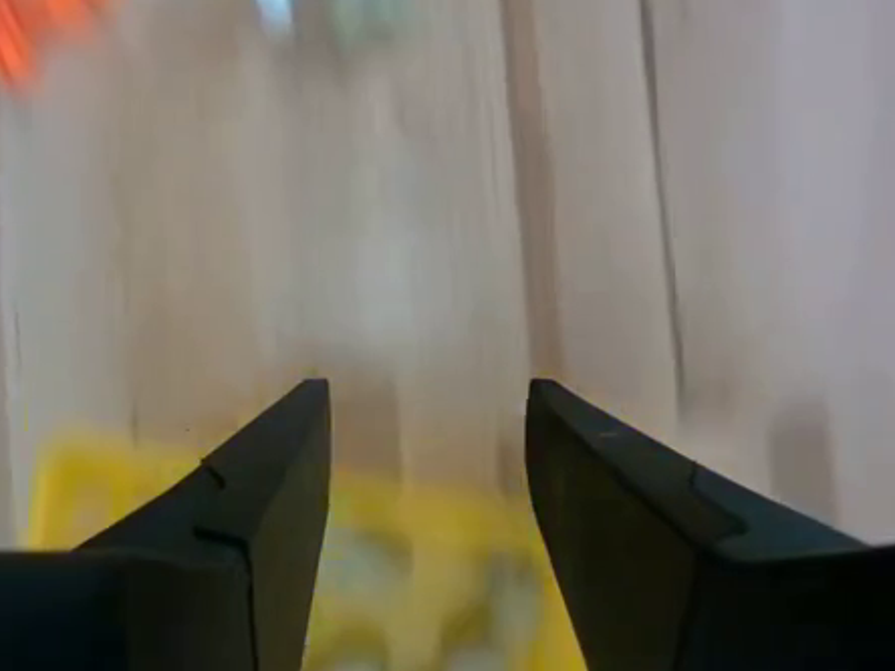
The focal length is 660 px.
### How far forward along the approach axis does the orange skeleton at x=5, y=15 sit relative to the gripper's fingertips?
That'd be 5.6 in.

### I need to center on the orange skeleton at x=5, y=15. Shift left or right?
The orange skeleton at x=5, y=15? left.

